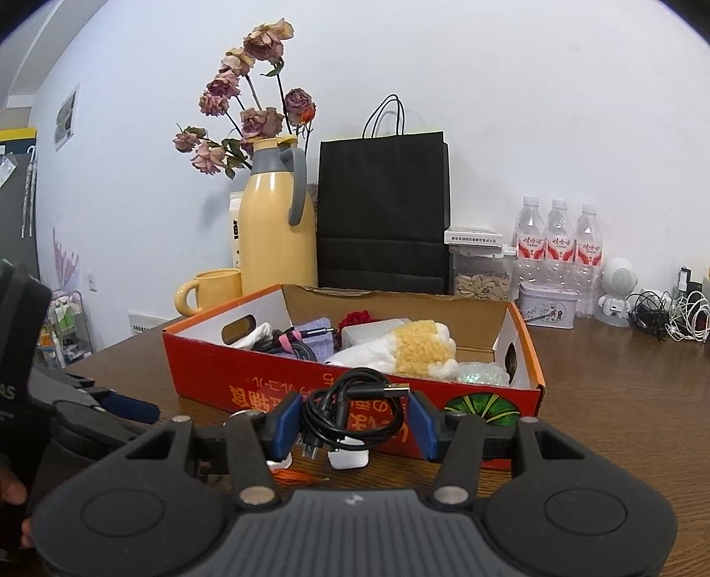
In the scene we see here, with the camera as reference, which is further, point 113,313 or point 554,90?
point 113,313

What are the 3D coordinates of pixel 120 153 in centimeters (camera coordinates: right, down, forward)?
(-95.7, -67.6, 95.2)

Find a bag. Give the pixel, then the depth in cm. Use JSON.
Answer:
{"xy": [384, 213], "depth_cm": 58.1}

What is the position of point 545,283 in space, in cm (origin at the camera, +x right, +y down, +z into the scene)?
(35.7, -6.9, 54.7)

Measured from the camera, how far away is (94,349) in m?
1.396

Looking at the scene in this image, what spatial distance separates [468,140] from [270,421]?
0.672 meters

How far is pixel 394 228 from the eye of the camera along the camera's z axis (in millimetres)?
580

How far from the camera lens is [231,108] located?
72.8 cm

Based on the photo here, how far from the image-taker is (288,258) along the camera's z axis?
0.525m

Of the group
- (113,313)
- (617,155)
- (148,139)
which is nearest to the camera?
(617,155)

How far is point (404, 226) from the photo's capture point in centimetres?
57.1

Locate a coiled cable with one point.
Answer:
(353, 411)

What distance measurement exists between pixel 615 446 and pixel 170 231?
1183 mm

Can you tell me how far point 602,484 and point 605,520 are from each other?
1.2 centimetres

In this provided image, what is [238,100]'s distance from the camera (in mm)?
712

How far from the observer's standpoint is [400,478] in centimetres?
20.6

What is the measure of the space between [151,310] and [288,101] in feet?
3.116

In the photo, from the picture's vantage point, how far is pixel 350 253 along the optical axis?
62.4 centimetres

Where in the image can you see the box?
[275,391]
